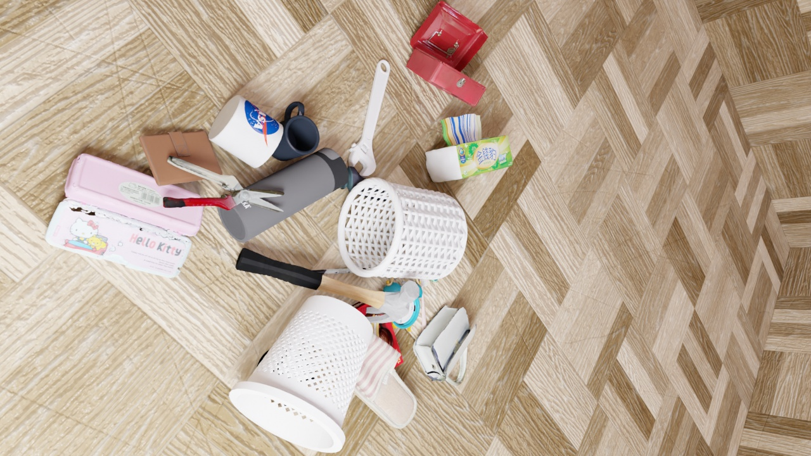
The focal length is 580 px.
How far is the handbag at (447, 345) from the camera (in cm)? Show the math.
Edge pixels: (451, 307), (434, 380)
Actual size ≈ 16.8 cm
Size in pixels = sqrt((451 - 434)^2 + (380 - 307)^2) = 75 px
Distance from the camera = focal length * actual size / size in pixels = 580 * 16.8 / 75 = 129.9 cm
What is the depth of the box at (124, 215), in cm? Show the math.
Edge pixels: (64, 186), (197, 232)
Actual size ≈ 21.5 cm
Size in pixels = sqrt((197 - 64)^2 + (232 - 186)^2) = 141 px
Distance from the camera = focal length * actual size / size in pixels = 580 * 21.5 / 141 = 88.4 cm
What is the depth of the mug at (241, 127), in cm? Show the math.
Edge pixels: (218, 114), (275, 151)
Actual size ≈ 11.9 cm
Size in pixels = sqrt((275 - 218)^2 + (151 - 114)^2) = 68 px
Distance from the camera = focal length * actual size / size in pixels = 580 * 11.9 / 68 = 101.5 cm
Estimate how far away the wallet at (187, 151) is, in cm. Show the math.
Edge pixels: (146, 157), (217, 157)
Actual size ≈ 11.5 cm
Size in pixels = 217 - 146 = 71 px
Distance from the camera = focal length * actual size / size in pixels = 580 * 11.5 / 71 = 93.9 cm
